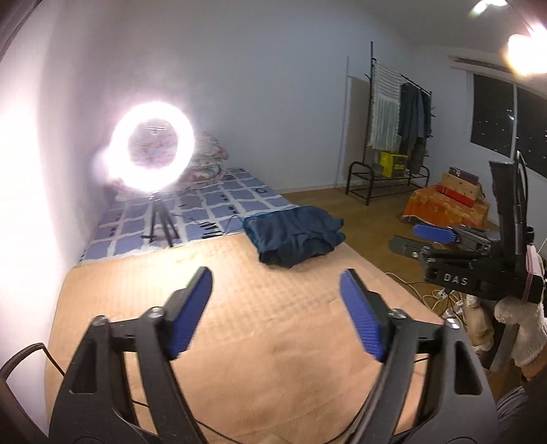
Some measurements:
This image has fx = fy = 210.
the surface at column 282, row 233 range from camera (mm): 642
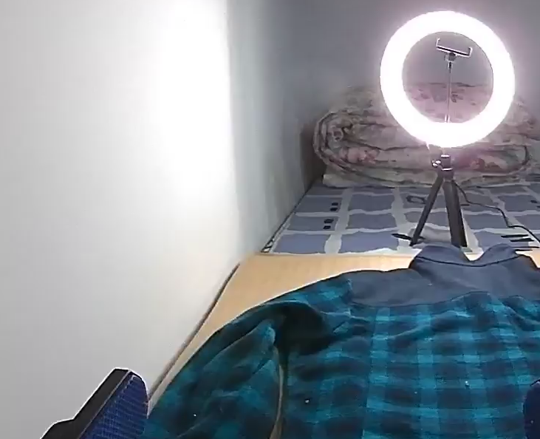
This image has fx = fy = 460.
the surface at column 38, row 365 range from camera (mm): 361
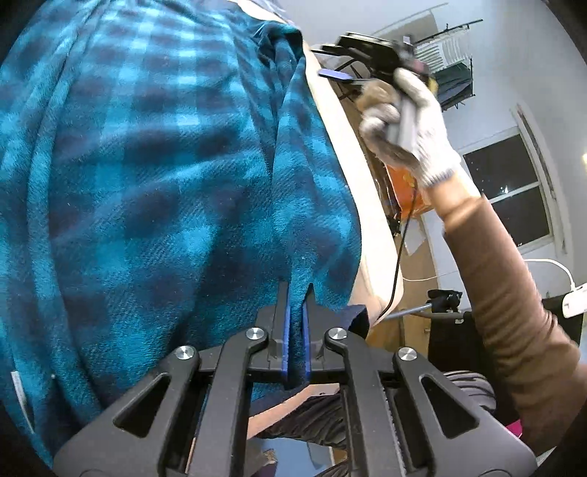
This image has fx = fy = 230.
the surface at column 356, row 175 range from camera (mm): 427
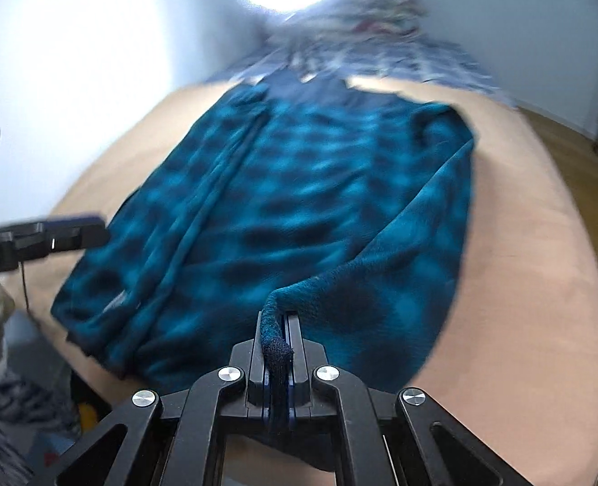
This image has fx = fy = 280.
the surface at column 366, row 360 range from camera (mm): 179
